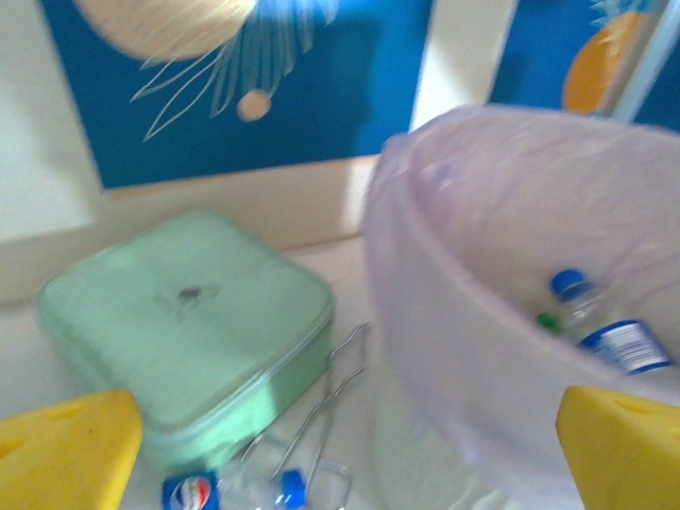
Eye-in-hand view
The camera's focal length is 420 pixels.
How should I move, left or right, to get my gripper in line with the blue label at (627, 344)? Answer: Right.
Which way, and how far, should the hand shift sideways to be centered on the blue-capped bottle at (598, 324)? Answer: About 0.210 meters right.
What's the approach distance from the fingertips to the blue label at (627, 344)? Answer: 0.175 meters from the fingertips.
